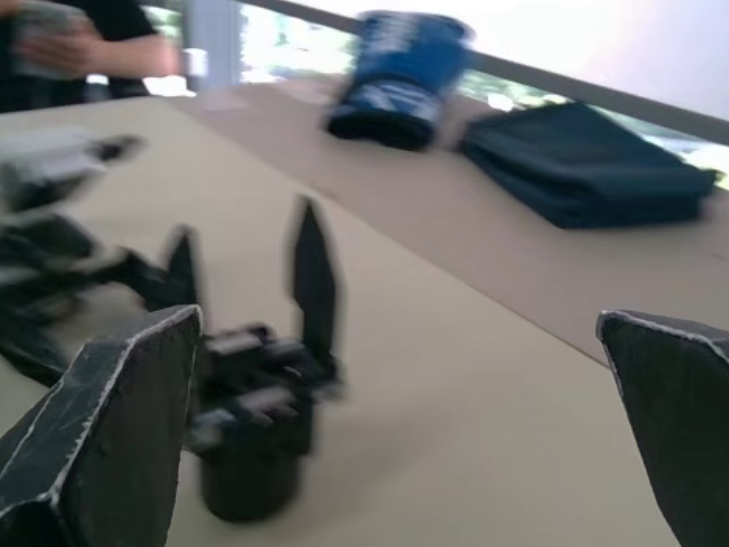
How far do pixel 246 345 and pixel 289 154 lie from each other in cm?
42.6

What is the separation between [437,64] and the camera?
0.77 metres

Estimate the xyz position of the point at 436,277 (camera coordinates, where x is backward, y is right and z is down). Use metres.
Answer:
(-0.447, 0.052, 0.003)

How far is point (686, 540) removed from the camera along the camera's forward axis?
8.2 cm

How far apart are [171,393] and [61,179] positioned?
267 mm

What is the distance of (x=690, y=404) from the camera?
0.263 feet

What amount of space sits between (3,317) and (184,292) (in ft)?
0.31

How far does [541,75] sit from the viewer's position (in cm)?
94.0

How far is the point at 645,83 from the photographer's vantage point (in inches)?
33.35

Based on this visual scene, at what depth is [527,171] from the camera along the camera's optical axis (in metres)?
0.58

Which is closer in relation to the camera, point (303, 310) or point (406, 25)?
point (303, 310)

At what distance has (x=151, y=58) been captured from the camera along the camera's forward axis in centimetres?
113.9

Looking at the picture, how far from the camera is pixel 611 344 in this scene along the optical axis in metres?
0.10

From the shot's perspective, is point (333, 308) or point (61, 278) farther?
point (61, 278)

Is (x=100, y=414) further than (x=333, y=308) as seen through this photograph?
No

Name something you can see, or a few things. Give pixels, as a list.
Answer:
- person (8,13)

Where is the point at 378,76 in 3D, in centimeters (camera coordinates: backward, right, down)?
(-73.0, 1.7, -23.7)

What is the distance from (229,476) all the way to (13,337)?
14.0cm
